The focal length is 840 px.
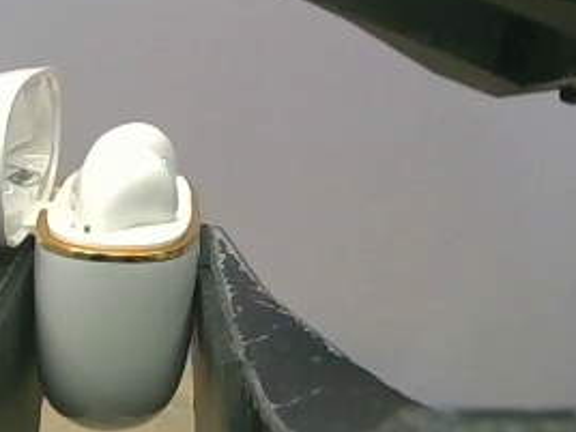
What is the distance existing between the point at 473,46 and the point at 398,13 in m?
0.023

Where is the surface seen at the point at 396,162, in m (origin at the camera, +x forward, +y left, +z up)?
(0.742, -0.091, 0.048)

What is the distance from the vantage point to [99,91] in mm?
828

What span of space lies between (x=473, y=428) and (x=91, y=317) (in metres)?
0.079

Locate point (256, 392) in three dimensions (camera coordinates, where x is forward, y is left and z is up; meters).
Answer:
(0.082, 0.003, -0.016)

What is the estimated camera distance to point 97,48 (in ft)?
2.672

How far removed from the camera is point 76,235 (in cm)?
10.7

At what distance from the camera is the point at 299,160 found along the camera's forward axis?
0.772 meters

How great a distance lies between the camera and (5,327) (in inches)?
3.87

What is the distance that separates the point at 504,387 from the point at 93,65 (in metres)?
0.481

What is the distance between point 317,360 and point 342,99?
26.08 inches

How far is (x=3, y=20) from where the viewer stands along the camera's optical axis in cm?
84.7

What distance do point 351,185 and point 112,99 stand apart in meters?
0.255

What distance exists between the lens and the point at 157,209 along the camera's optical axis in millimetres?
112

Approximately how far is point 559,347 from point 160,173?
67.7cm

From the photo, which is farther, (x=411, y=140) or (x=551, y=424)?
(x=411, y=140)

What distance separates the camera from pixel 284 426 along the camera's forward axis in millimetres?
69

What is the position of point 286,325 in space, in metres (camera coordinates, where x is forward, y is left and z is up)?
(0.102, 0.000, -0.013)

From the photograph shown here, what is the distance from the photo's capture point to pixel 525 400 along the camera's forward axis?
76.2cm
